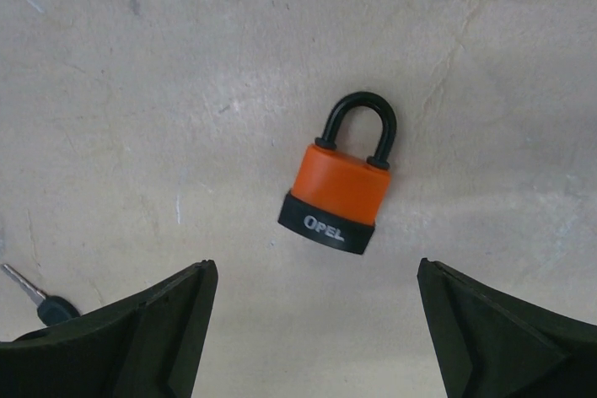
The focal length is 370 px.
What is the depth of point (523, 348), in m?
0.07
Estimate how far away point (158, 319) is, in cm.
9.7
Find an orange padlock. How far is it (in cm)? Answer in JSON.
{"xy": [335, 197], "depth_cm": 16.9}
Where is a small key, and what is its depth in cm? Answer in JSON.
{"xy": [56, 309], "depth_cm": 24.6}
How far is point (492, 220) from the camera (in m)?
0.18
